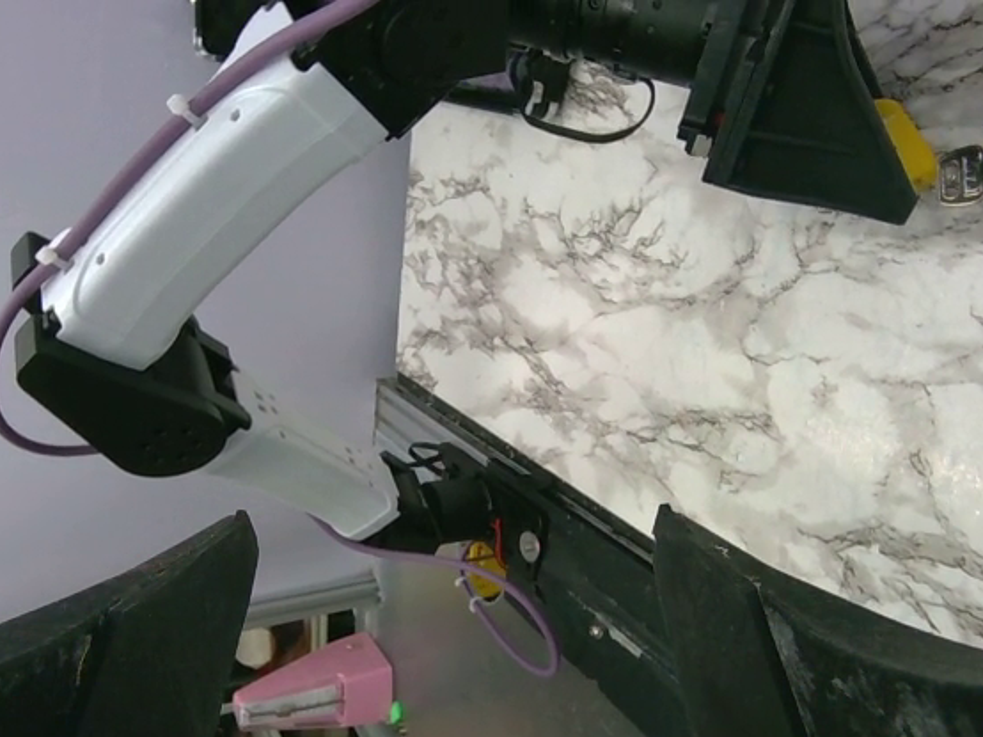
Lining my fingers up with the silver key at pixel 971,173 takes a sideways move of 23 centimeters to the right.
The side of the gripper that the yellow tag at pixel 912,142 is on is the right.
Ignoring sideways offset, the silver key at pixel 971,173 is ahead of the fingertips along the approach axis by 20 centimeters.
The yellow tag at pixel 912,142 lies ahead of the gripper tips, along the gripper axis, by 22 centimeters.
